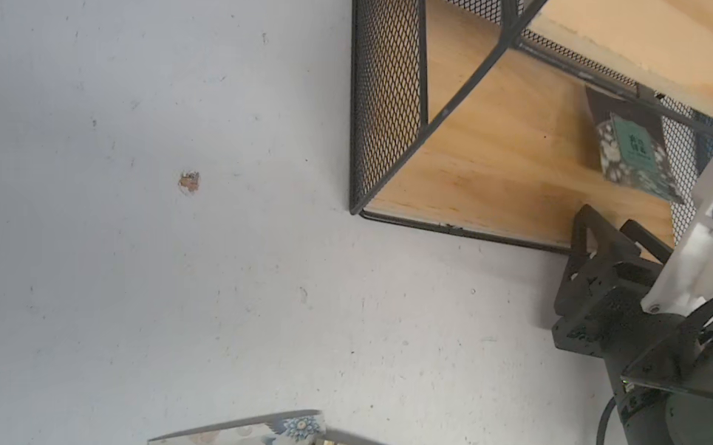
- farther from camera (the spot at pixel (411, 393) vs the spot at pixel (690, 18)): The spot at pixel (411, 393).
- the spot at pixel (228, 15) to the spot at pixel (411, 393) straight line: 23.2 cm.
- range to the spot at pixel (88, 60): 28.0 cm.
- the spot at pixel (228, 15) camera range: 31.7 cm.
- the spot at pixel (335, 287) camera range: 29.3 cm.
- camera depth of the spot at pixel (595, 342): 29.6 cm.
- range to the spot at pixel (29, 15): 27.6 cm.
